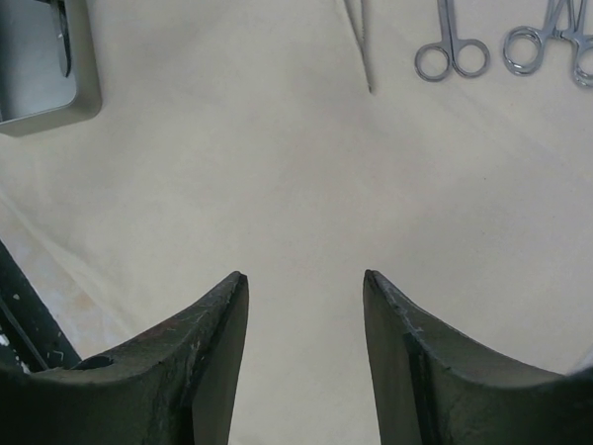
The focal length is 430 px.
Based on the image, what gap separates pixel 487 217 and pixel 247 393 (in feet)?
0.70

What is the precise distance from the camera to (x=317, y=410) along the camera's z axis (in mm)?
306

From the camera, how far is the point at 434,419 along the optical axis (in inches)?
2.57

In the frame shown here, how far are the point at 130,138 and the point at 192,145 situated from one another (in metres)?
0.05

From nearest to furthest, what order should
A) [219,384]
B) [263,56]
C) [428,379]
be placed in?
[428,379] < [219,384] < [263,56]

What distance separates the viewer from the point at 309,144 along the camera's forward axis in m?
0.32

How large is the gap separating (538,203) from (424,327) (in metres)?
0.25

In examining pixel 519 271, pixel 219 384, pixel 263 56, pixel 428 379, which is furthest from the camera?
pixel 263 56

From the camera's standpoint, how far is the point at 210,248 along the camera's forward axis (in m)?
0.32

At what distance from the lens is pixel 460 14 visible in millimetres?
306

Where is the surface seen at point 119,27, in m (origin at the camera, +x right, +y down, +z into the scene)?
(-0.140, -0.154, 0.341)

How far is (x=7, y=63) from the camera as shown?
1.162 feet

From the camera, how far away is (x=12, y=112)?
0.35 meters

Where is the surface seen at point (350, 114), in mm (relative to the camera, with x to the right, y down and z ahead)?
(40, -80, 313)

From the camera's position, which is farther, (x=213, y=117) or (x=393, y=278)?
(x=213, y=117)

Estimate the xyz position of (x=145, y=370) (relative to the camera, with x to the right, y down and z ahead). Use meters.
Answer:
(-0.024, 0.023, 0.069)

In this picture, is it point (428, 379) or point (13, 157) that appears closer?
point (428, 379)

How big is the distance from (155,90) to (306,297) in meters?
0.20

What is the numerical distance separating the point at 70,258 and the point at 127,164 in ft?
0.28

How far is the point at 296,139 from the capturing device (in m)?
0.32

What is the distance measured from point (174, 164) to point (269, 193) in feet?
0.25

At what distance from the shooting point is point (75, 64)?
0.32 meters

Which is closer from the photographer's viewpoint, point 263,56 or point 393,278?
point 393,278
